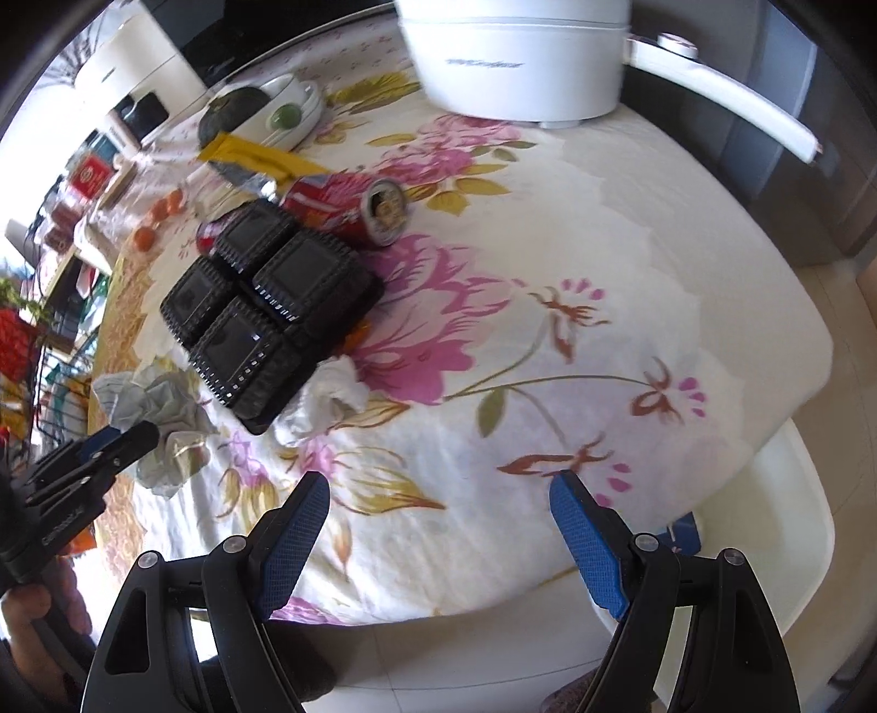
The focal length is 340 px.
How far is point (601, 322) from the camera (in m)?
0.172
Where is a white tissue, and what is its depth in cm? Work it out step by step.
Location: (333, 389)
Edges: (305, 382), (329, 427)
Span in pixels = sqrt((329 - 305)^2 + (427 - 382)^2) = 51 px
Actual span ≈ 2.5 cm
Distance = focal length * actual span / span in pixels = 340 * 2.5 / 51 = 16.7 cm
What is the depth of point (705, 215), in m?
0.179
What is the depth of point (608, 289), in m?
0.178
